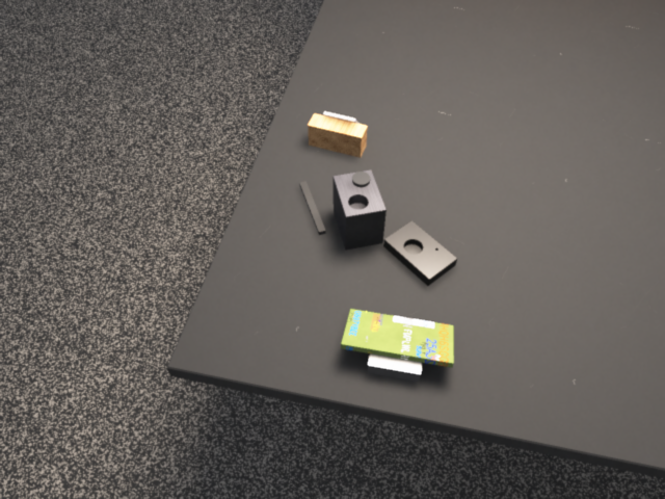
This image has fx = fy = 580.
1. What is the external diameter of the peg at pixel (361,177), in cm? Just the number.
2.8
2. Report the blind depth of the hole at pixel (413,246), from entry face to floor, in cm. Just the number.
1.4
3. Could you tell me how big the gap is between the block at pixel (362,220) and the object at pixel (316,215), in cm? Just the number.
2.3
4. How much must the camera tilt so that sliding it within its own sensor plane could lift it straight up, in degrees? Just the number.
52
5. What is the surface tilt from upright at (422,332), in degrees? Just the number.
66
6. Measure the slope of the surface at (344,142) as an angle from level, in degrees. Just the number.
90
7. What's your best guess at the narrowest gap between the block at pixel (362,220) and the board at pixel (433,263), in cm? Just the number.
0.5
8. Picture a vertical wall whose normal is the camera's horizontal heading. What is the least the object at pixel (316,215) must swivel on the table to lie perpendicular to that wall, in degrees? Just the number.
17
